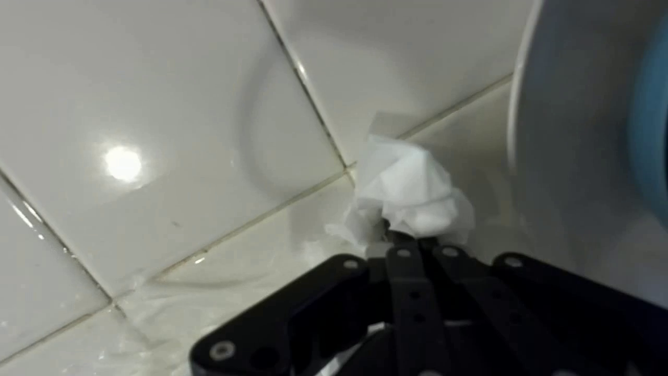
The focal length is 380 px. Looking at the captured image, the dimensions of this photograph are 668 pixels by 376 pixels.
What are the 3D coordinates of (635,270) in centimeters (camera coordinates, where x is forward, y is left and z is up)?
(18.9, -14.7, -3.9)

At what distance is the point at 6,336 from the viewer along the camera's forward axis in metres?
0.156

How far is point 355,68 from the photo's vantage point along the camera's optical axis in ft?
0.499

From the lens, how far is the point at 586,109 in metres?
0.168

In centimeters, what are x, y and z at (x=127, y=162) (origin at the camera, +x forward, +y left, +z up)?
(14.6, 8.0, 1.1)

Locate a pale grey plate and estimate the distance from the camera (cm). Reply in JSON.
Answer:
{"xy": [563, 130], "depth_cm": 16.4}

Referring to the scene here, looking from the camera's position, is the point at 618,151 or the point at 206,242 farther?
the point at 618,151

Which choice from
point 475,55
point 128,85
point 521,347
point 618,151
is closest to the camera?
point 521,347

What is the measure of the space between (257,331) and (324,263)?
3.5 cm

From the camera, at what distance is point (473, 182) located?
0.178m

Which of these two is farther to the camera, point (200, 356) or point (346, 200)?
point (346, 200)

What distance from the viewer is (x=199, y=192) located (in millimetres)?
154

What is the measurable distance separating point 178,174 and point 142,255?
3.8cm

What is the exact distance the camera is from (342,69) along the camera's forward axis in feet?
0.496

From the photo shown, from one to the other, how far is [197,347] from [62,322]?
4.35 inches

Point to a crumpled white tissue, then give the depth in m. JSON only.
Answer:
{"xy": [412, 193], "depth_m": 0.145}

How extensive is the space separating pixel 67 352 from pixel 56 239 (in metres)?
0.052

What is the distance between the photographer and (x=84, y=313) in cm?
15.9

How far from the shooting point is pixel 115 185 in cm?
14.7
